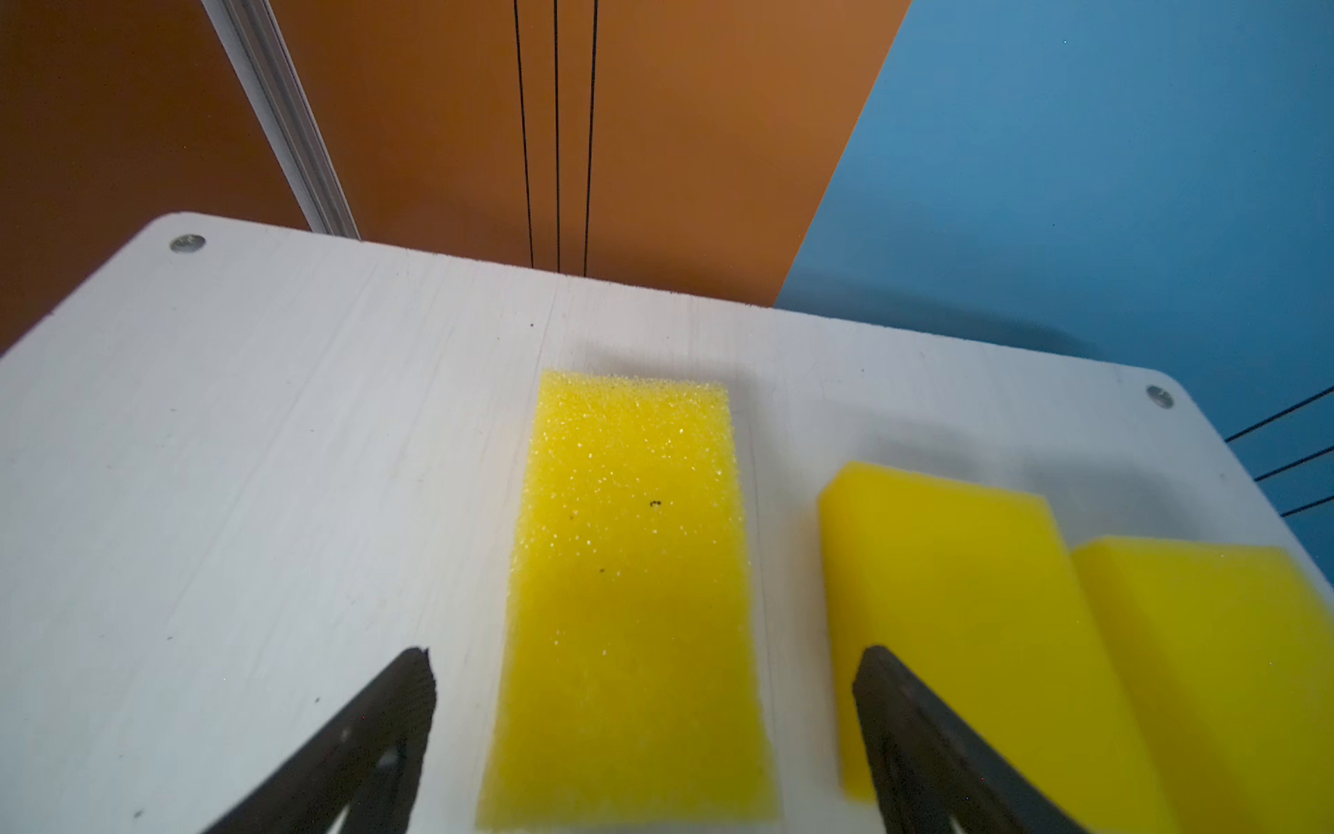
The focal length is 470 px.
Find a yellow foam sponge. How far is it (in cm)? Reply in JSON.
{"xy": [632, 737], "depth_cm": 10.7}
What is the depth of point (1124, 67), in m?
0.235
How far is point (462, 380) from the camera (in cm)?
18.0
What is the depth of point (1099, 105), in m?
0.247
